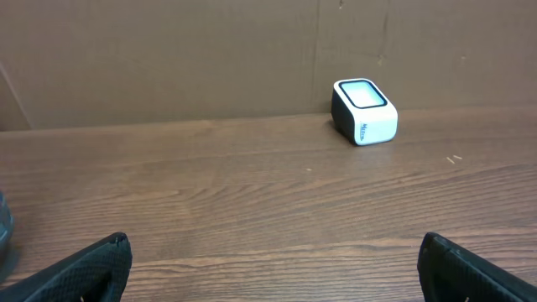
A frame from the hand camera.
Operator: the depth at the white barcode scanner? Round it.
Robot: 48 cm
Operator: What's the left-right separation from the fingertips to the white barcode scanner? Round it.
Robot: 17 cm right
